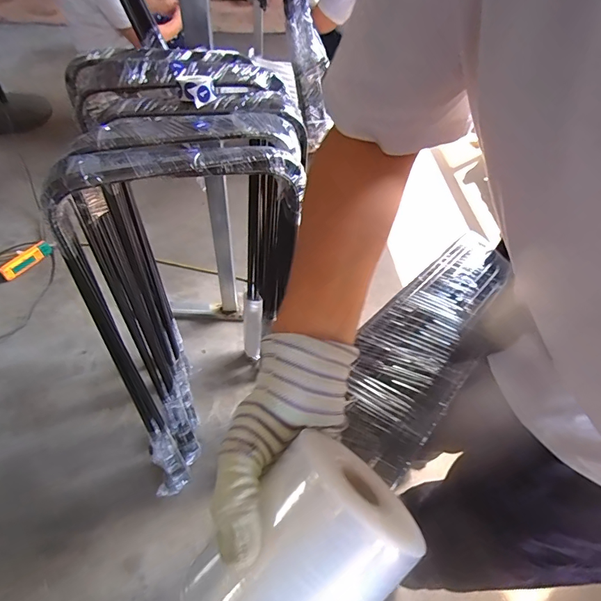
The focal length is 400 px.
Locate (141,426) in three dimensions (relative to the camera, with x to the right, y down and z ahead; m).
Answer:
(-0.460, 0.364, 1.140)

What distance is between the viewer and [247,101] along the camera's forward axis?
24.80 inches

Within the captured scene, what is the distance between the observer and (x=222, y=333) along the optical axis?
1357 mm

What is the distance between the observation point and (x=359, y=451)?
0.957ft

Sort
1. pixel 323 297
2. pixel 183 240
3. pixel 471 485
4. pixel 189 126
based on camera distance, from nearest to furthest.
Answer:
pixel 323 297 < pixel 471 485 < pixel 189 126 < pixel 183 240

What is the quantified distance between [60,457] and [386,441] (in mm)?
1075

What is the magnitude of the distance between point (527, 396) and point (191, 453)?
914 millimetres

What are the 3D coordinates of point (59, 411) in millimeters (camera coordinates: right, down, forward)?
(-688, 317, 1121)

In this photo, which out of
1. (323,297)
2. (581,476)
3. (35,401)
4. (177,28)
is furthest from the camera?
(177,28)

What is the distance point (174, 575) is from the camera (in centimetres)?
91.9

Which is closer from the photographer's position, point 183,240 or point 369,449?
point 369,449

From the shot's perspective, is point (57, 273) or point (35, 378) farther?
point (57, 273)

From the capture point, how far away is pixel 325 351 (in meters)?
0.24

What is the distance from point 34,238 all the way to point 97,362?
0.70m

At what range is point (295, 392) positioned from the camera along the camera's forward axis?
22.7 cm

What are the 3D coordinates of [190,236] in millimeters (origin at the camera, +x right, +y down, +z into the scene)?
(-444, -258, 1600)

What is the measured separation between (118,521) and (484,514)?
862 millimetres

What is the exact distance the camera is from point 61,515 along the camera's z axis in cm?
97.7

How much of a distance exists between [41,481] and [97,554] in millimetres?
247

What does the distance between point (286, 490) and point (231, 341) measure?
115.3 cm

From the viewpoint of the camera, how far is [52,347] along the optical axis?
1.25m

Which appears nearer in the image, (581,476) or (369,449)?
(369,449)

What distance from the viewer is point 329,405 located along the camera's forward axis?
23.8 cm
